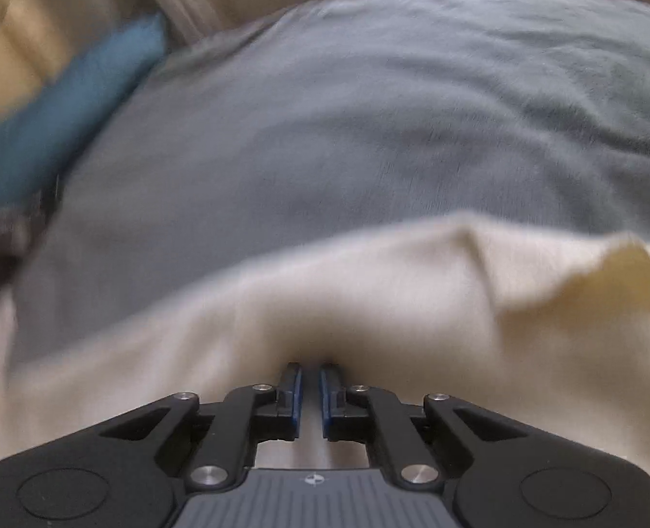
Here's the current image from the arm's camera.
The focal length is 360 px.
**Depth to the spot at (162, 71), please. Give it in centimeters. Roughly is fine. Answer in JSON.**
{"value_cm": 61}

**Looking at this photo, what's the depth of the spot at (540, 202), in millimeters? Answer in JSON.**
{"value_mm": 178}

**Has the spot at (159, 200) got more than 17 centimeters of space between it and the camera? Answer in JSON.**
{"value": true}

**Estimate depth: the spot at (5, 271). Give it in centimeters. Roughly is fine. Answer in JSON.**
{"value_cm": 36}

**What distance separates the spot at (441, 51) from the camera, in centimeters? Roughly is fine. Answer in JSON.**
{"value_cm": 31}

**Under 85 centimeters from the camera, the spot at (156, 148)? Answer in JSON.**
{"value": true}

